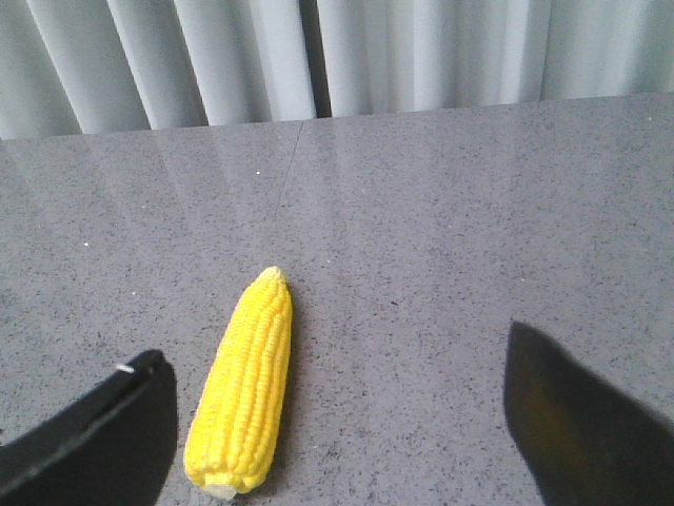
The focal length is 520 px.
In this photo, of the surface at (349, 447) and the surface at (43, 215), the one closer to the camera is the surface at (349, 447).
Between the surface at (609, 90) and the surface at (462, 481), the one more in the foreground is the surface at (462, 481).
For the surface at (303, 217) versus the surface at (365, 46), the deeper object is the surface at (365, 46).
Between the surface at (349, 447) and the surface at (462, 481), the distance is 70mm.
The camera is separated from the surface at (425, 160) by 589mm.
